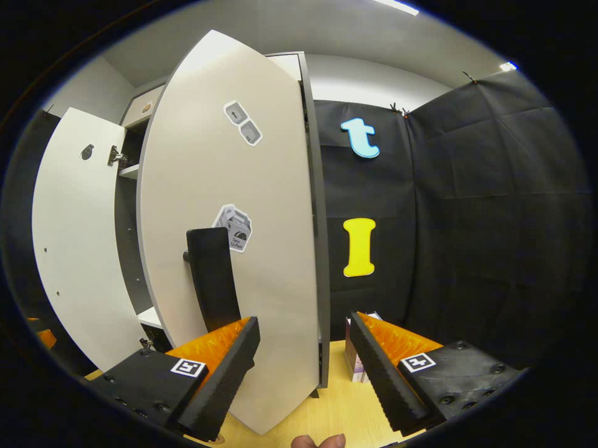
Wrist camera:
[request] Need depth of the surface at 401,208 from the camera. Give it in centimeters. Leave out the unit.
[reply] 96.0
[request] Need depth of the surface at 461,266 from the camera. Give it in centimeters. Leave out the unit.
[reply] 65.9
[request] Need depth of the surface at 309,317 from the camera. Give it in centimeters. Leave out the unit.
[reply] 32.1
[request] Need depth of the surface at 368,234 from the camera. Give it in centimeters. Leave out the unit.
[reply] 94.9
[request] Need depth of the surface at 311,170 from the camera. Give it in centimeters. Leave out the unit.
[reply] 32.4
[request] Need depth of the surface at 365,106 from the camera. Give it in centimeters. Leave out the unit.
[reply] 97.5
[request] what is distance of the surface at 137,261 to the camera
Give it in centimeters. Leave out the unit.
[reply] 42.1
